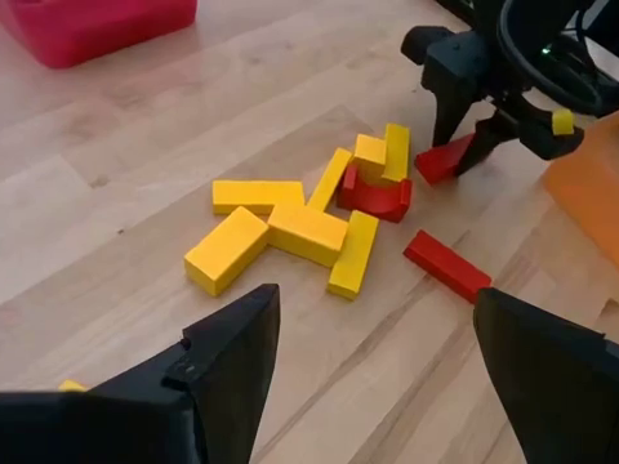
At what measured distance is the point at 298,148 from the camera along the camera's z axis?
40.6 centimetres

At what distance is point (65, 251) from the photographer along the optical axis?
0.315 metres

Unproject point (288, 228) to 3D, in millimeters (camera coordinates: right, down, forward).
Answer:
(-16, -2, 324)

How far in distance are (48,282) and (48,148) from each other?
122 millimetres

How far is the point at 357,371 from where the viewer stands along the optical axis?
0.999 ft

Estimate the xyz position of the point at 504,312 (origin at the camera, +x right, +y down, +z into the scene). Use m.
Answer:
(0.042, 0.017, 0.086)

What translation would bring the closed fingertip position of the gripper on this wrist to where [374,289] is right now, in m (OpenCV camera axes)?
(0.036, 0.027, 0.233)

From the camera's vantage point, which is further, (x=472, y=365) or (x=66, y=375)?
(x=472, y=365)

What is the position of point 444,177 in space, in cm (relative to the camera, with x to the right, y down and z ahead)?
(13.5, -5.5, 41.1)

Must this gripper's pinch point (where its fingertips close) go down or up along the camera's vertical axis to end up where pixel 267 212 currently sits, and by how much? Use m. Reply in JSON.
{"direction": "up", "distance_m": 0.037}

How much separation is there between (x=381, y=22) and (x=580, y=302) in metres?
0.414

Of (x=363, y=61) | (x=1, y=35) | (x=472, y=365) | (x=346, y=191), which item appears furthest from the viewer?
(x=363, y=61)

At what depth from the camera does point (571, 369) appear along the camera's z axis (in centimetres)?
6.5

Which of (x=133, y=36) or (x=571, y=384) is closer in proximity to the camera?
(x=571, y=384)

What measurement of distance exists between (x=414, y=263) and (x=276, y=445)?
0.598 feet

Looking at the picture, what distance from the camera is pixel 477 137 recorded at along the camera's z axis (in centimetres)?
37.5

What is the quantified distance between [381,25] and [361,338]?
41.9 centimetres

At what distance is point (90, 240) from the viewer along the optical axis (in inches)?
12.72

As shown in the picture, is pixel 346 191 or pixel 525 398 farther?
pixel 346 191

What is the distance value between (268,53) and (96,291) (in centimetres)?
31.2

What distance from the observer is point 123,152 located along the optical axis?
368mm

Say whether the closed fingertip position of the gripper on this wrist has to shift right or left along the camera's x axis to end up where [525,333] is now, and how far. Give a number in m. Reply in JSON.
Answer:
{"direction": "right", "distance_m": 0.024}

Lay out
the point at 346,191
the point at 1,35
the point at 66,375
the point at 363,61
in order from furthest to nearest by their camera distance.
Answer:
1. the point at 363,61
2. the point at 1,35
3. the point at 346,191
4. the point at 66,375

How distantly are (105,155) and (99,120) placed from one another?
0.132 feet

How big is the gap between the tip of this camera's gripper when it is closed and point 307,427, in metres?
0.205

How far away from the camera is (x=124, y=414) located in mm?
45

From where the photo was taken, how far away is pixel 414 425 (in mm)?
291
